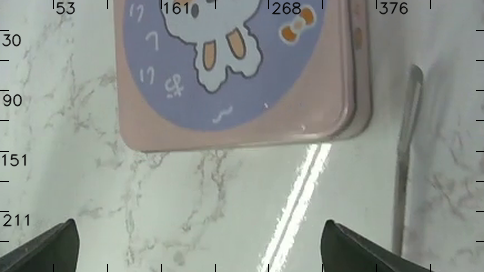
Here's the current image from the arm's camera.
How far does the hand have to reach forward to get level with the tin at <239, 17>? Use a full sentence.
Only counting the approach direction, the tin at <239, 17> is forward of the fingertip plane by 0.180m.
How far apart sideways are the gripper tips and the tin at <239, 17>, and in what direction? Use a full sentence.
The horizontal offset in the image from the tool tip to the tin at <239, 17> is 0.027m right.
